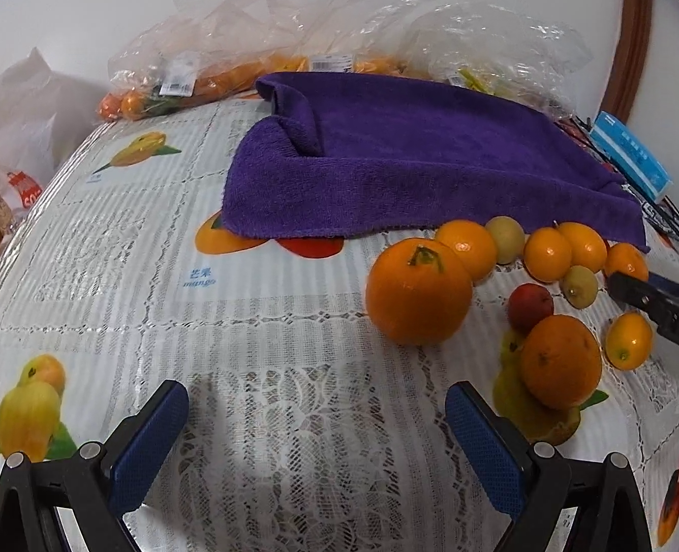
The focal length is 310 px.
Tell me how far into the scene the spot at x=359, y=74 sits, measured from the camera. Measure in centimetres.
28.1 centimetres
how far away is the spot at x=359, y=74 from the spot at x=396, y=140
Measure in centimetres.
10.9 centimetres
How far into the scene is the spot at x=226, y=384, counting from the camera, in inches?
4.3 inches
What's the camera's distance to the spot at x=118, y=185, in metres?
0.191 metres
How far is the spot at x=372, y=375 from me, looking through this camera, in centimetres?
11.8 centimetres
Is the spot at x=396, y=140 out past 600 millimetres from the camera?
no
